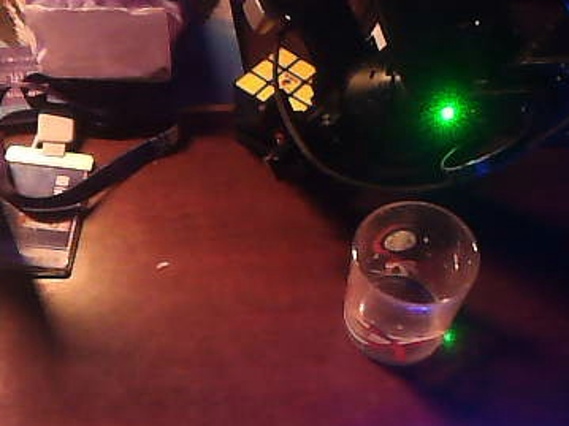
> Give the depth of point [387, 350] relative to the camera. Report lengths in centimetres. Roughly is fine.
About 47 centimetres.
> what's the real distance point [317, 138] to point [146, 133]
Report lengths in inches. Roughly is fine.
~6 inches
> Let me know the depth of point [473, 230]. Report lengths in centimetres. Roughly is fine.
It's 56 centimetres away.
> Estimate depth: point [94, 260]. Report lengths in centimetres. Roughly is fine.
The depth is 53 centimetres.
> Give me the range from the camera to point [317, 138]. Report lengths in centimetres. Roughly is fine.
Somewhere near 52 centimetres.
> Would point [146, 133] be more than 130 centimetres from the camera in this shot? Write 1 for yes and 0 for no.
0
